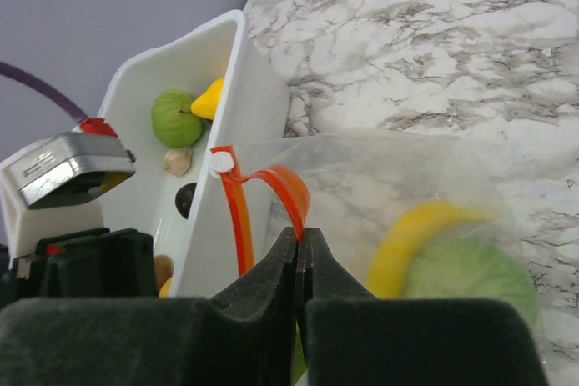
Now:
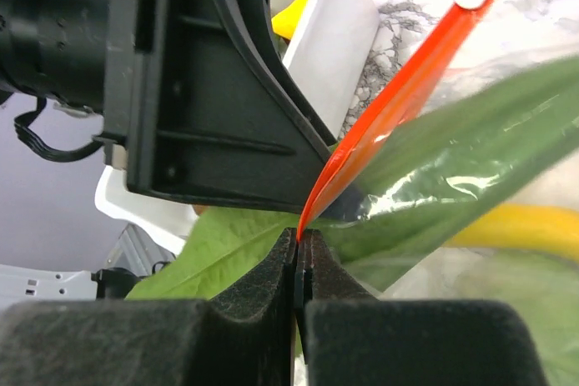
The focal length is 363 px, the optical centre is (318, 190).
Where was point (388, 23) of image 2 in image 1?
[298, 94]
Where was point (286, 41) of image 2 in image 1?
[209, 121]
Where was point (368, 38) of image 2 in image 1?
[283, 109]
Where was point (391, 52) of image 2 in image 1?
[305, 119]
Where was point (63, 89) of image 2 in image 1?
moved
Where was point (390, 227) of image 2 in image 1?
hidden
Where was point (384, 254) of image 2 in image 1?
hidden
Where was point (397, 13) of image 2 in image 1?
[304, 84]
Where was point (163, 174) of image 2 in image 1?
moved
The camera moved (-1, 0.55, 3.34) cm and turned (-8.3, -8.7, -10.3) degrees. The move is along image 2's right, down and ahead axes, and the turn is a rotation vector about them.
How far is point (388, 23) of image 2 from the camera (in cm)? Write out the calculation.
Same point in image 1: (298, 94)
Lens distortion: small
Corrected for the turn = (298, 94) rotated by (8.3, 8.7, 10.3) degrees = (377, 37)
Disparity in y = 37 - 23 = 14 px
Pixels from centre = 37 - 190 = -153 px
Depth = (focal length * move down - pixels from centre * move ahead) / disparity = (363 * 0.55 - (-153) * 3.34) / 14 = (199.65 - (-511.02)) / 14 = 710.67 / 14 = 50.8 cm
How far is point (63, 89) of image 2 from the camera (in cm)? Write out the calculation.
Same point in image 1: it moved, so can't triangulate
Depth by eye: about 14.8 cm
